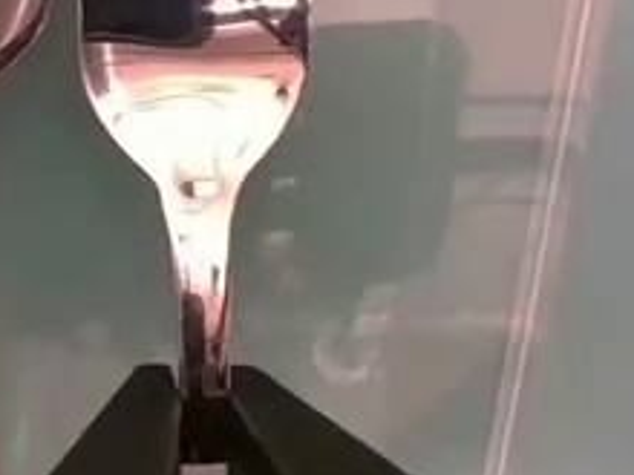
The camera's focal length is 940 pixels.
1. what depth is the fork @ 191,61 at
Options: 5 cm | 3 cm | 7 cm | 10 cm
10 cm
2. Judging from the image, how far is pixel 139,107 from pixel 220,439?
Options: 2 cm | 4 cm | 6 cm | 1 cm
4 cm
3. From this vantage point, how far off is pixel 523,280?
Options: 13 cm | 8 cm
13 cm
